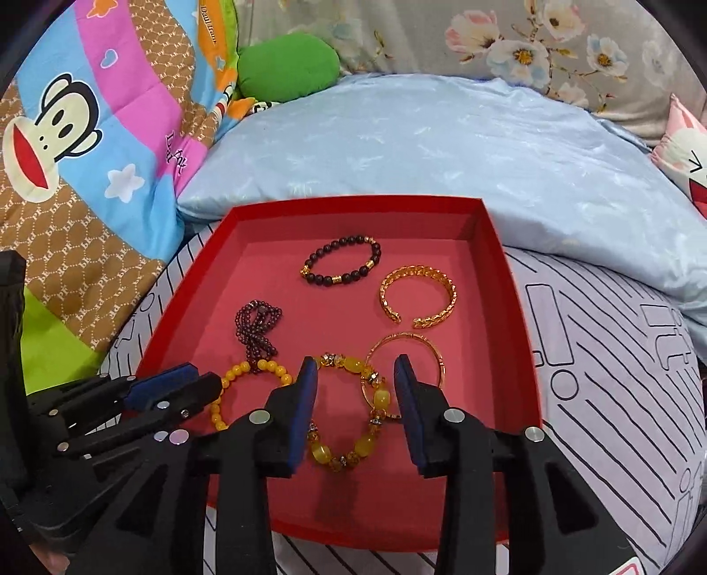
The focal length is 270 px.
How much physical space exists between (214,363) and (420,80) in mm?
887

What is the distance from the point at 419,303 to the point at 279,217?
0.153 meters

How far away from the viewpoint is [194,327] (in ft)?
0.656

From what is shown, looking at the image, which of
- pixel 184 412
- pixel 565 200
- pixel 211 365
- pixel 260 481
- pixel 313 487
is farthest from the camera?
pixel 565 200

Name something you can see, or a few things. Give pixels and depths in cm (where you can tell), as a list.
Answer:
- amber bracelet (349,412)
- red tray (513,310): 14.3 cm

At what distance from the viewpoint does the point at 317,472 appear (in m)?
0.136

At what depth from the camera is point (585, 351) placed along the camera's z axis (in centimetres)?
15.3

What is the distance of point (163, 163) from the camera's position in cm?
32.0

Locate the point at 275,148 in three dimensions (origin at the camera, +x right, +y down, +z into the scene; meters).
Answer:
(-0.119, -0.223, 0.355)

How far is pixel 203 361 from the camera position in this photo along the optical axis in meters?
0.193

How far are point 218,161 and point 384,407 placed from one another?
1.401 feet

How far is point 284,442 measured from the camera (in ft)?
0.230

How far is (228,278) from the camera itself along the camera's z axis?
0.804 feet

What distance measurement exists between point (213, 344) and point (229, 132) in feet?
1.693

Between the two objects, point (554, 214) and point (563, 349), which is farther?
point (554, 214)

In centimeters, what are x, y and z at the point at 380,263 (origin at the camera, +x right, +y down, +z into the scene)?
(2.2, -2.9, 23.4)

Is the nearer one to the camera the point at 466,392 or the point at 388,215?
the point at 466,392

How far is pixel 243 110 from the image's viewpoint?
0.550m
